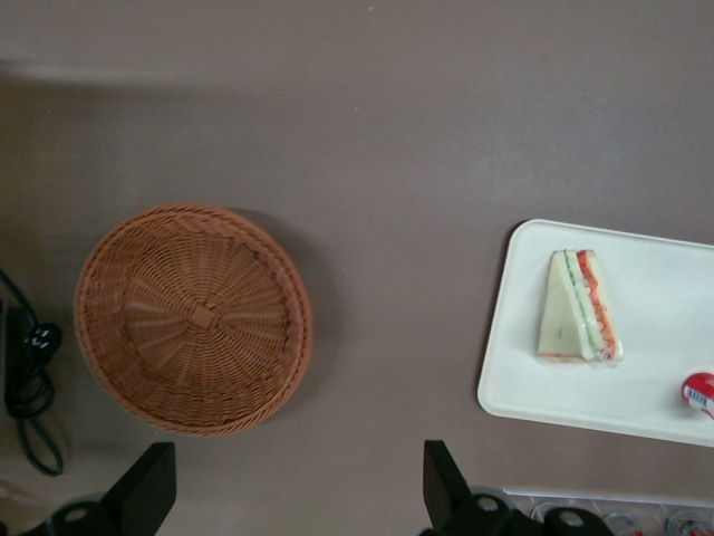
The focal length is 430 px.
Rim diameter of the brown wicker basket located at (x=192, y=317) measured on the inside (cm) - 27.4 cm
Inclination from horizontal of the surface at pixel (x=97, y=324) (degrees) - 56 deg
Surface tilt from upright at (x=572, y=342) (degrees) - 3 deg
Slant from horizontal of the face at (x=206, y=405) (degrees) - 48 deg
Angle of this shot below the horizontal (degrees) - 80 deg
